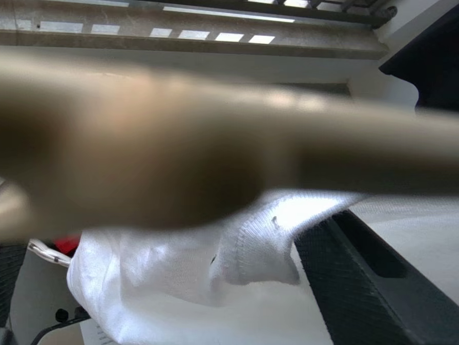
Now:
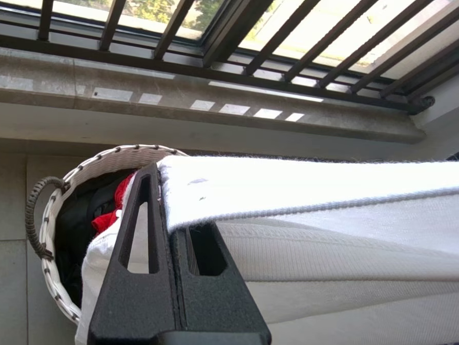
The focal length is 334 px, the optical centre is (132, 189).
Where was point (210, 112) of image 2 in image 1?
[166, 38]
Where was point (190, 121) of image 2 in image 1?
[144, 50]
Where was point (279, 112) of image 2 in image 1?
[240, 35]
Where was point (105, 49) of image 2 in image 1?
out of view
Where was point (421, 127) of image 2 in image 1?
[384, 40]
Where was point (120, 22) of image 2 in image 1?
out of view
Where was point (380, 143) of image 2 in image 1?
[344, 61]
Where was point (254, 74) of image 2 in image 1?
out of view
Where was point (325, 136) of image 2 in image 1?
[287, 57]
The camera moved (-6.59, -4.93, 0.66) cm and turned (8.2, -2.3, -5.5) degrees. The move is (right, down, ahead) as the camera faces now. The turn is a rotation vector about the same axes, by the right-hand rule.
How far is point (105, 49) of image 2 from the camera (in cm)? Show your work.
In image 1: out of view, so can't triangulate
Depth by eye ≈ 80.8 cm
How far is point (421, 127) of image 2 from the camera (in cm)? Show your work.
In image 1: (384, 40)
Lens distortion: too large to triangulate
Depth by eye ≈ 130.6 cm
